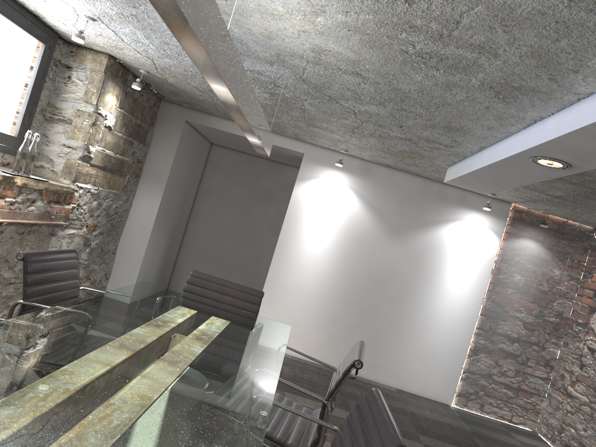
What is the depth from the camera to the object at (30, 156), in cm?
349.6
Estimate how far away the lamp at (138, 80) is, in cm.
425.5
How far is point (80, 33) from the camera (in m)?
3.175
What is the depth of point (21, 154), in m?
3.366
